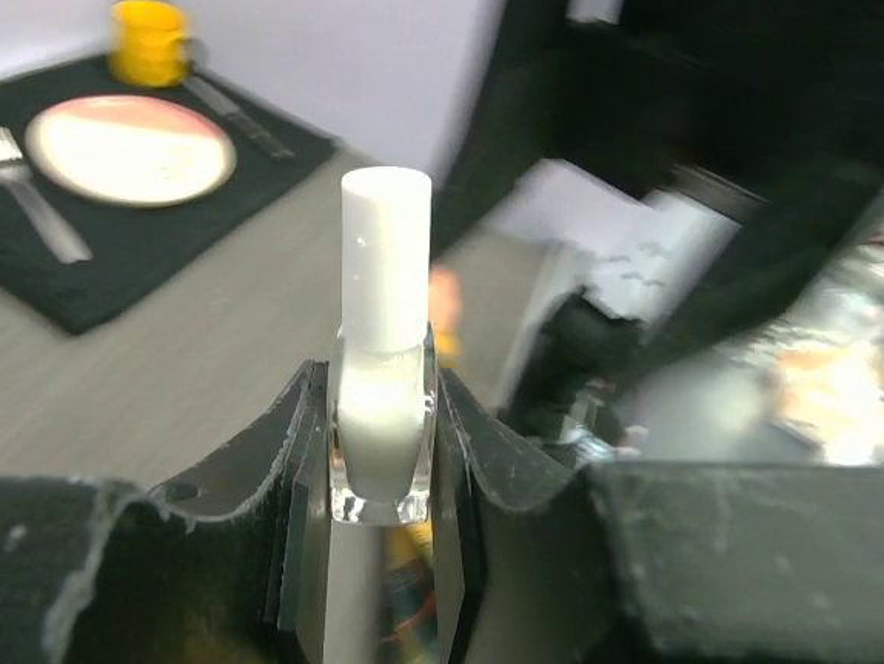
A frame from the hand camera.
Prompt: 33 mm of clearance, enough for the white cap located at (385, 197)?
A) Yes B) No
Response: A) Yes

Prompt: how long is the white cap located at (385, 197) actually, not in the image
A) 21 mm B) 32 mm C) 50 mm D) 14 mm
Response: B) 32 mm

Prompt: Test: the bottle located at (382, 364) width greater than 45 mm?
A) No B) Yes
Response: A) No

